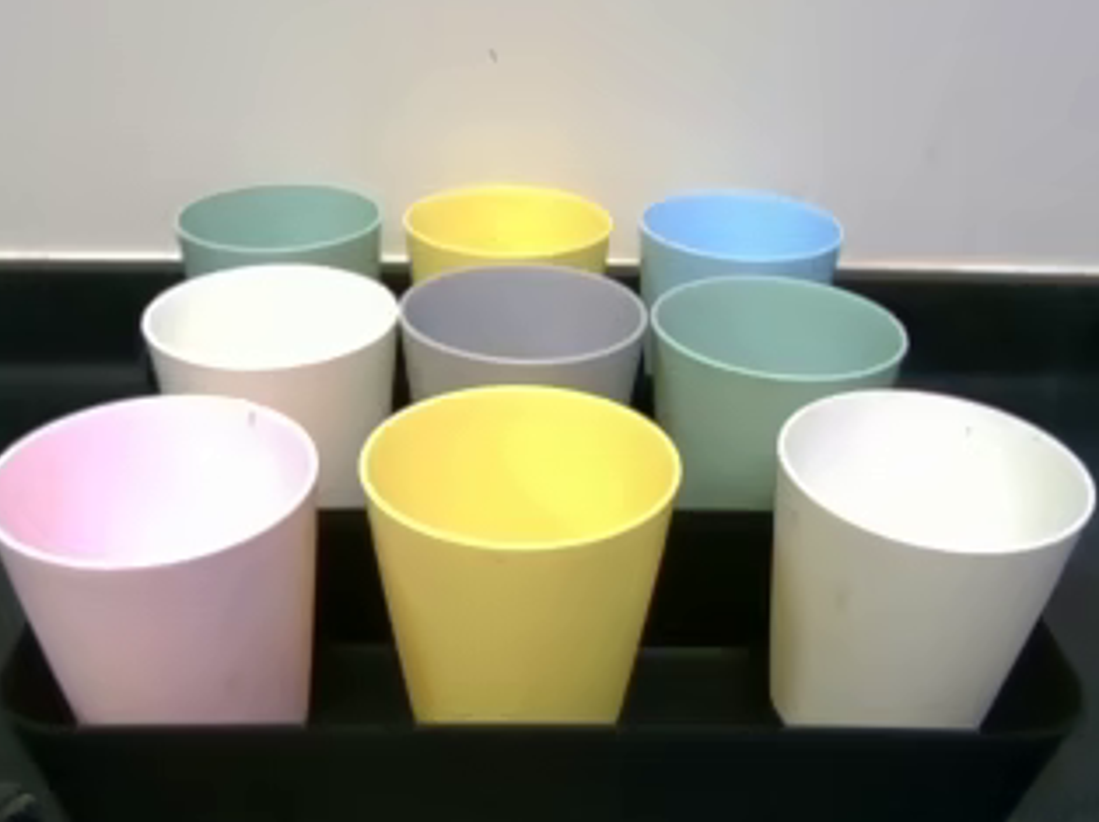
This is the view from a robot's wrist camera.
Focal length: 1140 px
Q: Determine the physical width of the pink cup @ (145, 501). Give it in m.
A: 0.07 metres
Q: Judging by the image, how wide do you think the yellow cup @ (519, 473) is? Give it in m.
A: 0.07 metres
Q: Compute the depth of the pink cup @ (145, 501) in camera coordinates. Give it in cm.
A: 30 centimetres
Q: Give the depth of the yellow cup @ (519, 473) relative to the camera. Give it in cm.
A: 31 centimetres
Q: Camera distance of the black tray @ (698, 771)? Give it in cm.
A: 28 centimetres
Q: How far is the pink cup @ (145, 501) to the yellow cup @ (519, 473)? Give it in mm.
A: 100 millimetres
